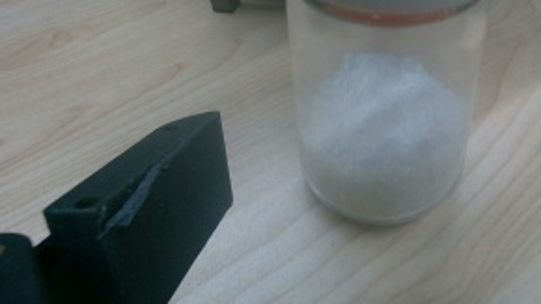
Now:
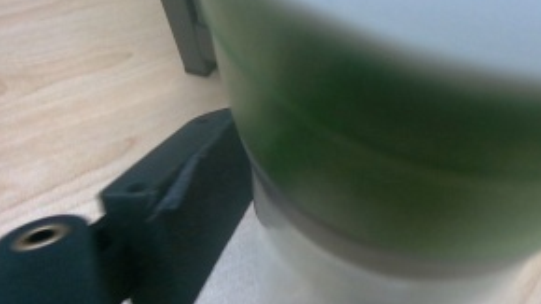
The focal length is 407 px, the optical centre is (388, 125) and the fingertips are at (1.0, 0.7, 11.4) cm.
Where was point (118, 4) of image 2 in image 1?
out of view
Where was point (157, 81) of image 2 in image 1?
[192, 20]
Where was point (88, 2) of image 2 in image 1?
out of view
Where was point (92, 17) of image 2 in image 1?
out of view
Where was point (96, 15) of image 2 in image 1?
out of view
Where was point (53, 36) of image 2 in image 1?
out of view
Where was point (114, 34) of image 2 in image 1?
out of view
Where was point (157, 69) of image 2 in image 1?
[190, 11]
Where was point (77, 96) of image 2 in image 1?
[129, 37]
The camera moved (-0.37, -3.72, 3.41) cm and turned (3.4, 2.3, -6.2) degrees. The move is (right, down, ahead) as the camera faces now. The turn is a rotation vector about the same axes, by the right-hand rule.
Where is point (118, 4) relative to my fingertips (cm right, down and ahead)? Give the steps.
In image 1: out of view, so can't triangulate
Depth ≈ 21.7 cm
Right of the camera ≈ -14.6 cm
Down from the camera ≈ -6.5 cm
Offset = (right, down, depth) - fingertips = (-14.6, -6.5, 21.7) - (1.0, 0.7, 11.4) = (-15.6, -7.2, 10.3) cm
Between the fingers? no
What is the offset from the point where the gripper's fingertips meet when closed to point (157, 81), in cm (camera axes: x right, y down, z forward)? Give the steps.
In image 1: (192, 20)
Lens distortion: small
With the camera's turn undone = (192, 20) rotated by (-3.4, -2.3, 6.2) degrees = (186, 22)
Shift in y = 22 - 81 = -59 px
Pixels from centre = 22 - 125 = -103 px
Depth = (focal length * move down - pixels from centre * move ahead) / shift = (407 * (-3.72) - (-103) * 3.41) / (-59) = (-1514.04 - (-351.23)) / (-59) = -1162.81 / (-59) = 19.7 cm
Right of the camera = (x - centre x) * depth / focal length = (157 - 388) * 19.7 / 407 = -11.2 cm
Down from the camera = (y - centre y) * depth / focal length = (81 - 125) * 19.7 / 407 = -2.1 cm
Offset = (right, down, depth) - fingertips = (-11.2, -2.1, 19.7) - (1.0, 0.7, 11.4) = (-12.2, -2.8, 8.3) cm
Between the fingers? no
